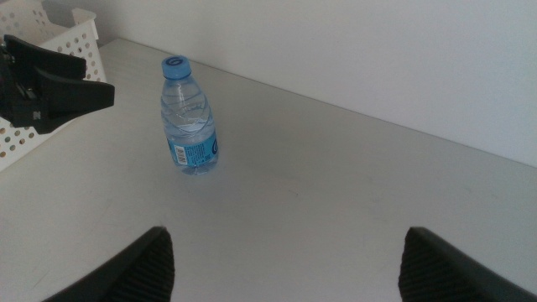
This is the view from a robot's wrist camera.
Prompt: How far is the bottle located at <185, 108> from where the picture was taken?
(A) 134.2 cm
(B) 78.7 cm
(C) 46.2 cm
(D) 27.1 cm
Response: C

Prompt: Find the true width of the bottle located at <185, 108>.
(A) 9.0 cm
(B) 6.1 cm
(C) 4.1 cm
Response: B

